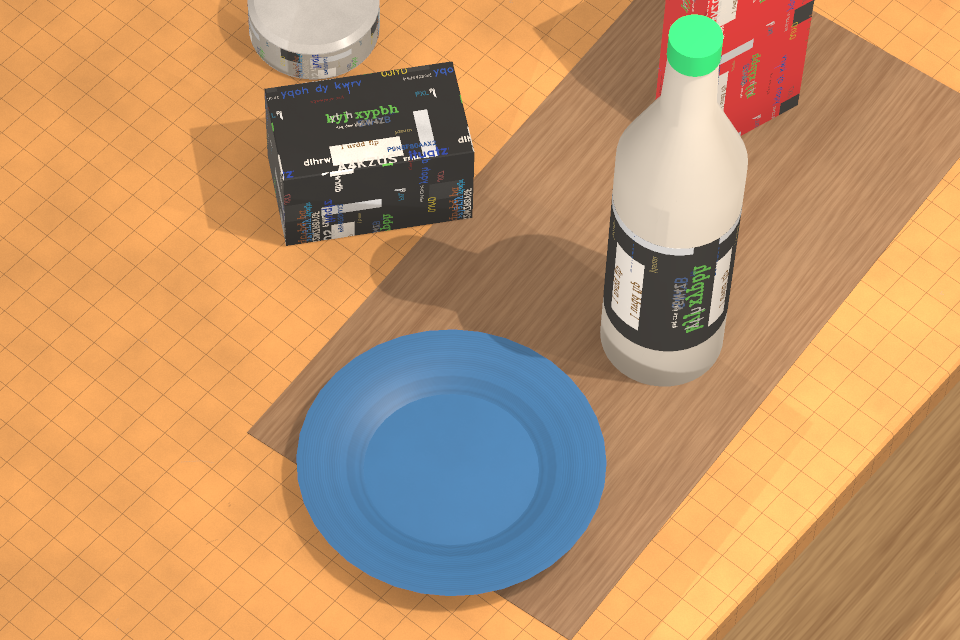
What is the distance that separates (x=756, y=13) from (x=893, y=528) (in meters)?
0.796

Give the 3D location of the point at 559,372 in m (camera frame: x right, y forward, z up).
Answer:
(0.048, 2.191, -0.032)

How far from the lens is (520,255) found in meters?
2.255

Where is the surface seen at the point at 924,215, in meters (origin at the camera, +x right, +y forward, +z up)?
(0.281, 2.279, 0.066)

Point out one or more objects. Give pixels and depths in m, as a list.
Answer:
- bottle (674, 220): 2.056 m
- box (369, 153): 2.207 m

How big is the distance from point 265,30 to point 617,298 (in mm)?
318

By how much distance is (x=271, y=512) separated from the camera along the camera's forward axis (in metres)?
2.152

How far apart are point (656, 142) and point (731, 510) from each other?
0.254 m

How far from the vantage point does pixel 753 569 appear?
213.7 cm

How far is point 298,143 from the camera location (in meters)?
2.210

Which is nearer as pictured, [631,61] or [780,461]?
[780,461]

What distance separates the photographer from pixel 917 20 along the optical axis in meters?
2.364

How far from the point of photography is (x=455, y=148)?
7.252 ft

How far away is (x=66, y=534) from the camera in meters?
2.141

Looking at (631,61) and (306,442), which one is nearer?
(306,442)

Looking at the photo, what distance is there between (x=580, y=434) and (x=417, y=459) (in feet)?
0.325

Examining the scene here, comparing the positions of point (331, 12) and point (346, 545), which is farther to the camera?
point (331, 12)

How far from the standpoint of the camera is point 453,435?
2.178 m
